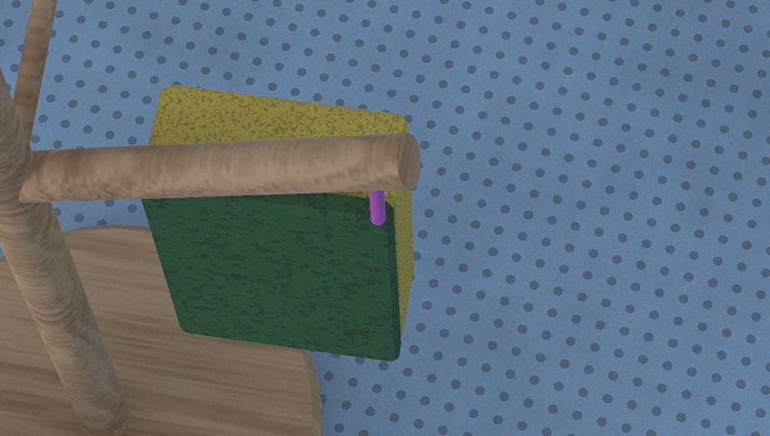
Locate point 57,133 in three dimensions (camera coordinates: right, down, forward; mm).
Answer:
(-117, -30, 776)

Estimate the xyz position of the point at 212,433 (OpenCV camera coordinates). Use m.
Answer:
(-0.057, 0.071, 0.713)

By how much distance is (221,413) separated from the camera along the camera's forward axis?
716 millimetres

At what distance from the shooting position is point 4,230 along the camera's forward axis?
0.560 metres

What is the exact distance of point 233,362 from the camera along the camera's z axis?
2.374ft

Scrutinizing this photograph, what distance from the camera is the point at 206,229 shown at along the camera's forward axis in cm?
55.3

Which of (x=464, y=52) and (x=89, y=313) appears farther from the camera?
(x=464, y=52)

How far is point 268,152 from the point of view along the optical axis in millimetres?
510

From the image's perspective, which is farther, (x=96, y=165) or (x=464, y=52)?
(x=464, y=52)

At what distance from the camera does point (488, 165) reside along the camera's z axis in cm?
76.7

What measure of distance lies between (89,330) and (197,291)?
0.056 metres

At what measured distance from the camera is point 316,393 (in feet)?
2.364

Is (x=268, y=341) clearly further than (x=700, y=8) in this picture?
No

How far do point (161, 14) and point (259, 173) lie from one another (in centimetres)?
29.7

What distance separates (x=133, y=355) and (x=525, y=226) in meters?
0.143

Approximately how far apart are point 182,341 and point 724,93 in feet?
0.699

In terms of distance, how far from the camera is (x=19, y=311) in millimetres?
733
